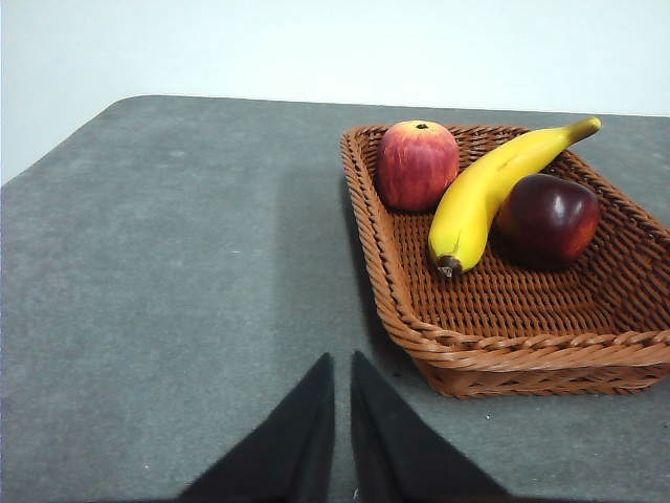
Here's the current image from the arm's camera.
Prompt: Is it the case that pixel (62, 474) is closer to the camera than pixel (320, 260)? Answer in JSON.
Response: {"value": true}

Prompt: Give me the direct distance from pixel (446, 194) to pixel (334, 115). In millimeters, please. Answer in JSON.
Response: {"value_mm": 335}

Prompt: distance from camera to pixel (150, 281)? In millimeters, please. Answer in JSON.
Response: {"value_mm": 333}

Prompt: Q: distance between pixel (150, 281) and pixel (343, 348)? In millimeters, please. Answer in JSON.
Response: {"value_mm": 147}

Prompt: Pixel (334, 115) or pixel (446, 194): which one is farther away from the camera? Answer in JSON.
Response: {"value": "pixel (334, 115)"}

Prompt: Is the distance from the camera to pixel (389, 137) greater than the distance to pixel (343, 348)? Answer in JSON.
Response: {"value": true}

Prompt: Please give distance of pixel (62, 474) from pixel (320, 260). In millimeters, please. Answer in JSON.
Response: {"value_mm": 207}

